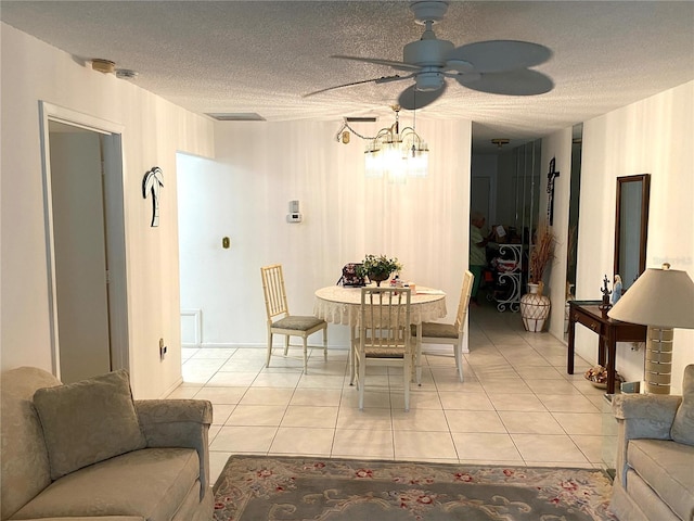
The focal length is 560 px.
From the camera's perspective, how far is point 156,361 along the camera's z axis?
438cm

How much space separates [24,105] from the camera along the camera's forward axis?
105 inches

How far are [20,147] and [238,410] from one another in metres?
2.44

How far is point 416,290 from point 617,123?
2.29 m

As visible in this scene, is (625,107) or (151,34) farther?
(625,107)

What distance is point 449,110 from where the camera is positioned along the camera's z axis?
494cm

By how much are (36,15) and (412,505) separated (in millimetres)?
2947

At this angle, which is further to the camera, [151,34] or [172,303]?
[172,303]

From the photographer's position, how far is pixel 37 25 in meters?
2.59

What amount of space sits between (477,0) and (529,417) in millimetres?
3003

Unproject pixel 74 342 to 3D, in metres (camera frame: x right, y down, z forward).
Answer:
(-1.88, 0.56, 3.83)

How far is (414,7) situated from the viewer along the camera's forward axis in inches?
89.0

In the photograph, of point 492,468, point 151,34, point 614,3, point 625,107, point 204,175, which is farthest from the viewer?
point 204,175

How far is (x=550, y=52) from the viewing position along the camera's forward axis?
8.97ft

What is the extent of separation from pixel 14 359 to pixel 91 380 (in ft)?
1.28

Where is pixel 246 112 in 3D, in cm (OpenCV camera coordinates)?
(-93, -137, 516)

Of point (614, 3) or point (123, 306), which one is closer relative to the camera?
point (614, 3)

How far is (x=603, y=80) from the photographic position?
12.0 feet

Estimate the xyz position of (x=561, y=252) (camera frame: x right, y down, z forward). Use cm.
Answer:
(244, -9, 633)

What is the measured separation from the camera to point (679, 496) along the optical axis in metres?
2.24

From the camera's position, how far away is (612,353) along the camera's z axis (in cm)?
418

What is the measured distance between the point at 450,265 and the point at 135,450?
3.94 meters

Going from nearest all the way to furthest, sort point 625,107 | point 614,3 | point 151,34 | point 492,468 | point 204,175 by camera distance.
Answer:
point 614,3
point 151,34
point 492,468
point 625,107
point 204,175
